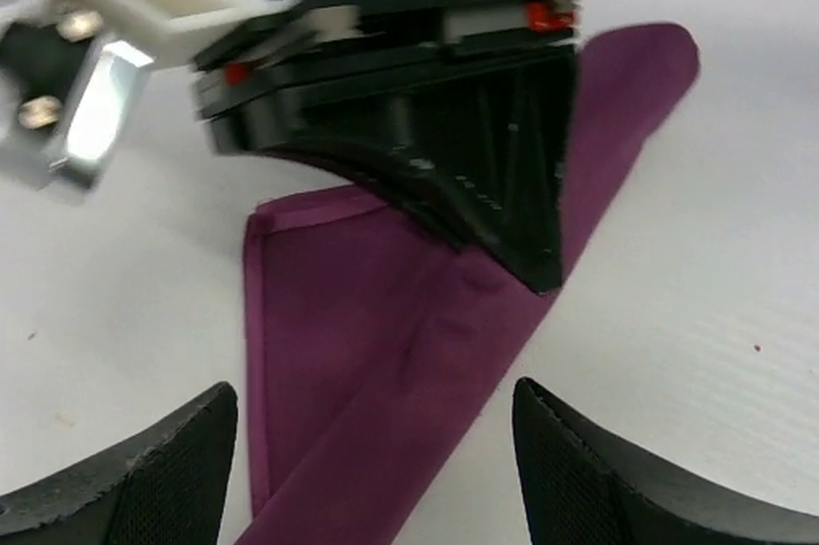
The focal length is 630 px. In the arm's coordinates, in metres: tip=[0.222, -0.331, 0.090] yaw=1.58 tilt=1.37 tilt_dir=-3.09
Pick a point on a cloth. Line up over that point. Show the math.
Cloth: at (383, 333)
Where the gripper would land: (407, 457)
Offset right in the picture ≈ -0.011 m
Offset up in the picture ≈ 0.055 m
Picture right, in the arm's axes = (cos(yaw), sin(yaw)) = (cos(1.58), sin(1.58)) = (-0.009, 1.000)
Picture up, in the arm's axes = (-sin(yaw), cos(yaw)) = (-1.000, -0.009)
Move = offset right × picture right + offset up × picture up = -0.011 × (-0.009, 1.000) + 0.055 × (-1.000, -0.009) = (-0.055, -0.011) m
Target = tip + move = (0.222, -0.331) + (-0.055, -0.011) = (0.167, -0.342) m
Distance to move = √((-0.055)² + (-0.011)²) = 0.056 m
Lined up to begin with (within 0.02 m)? 0.056 ≥ 0.02, so no
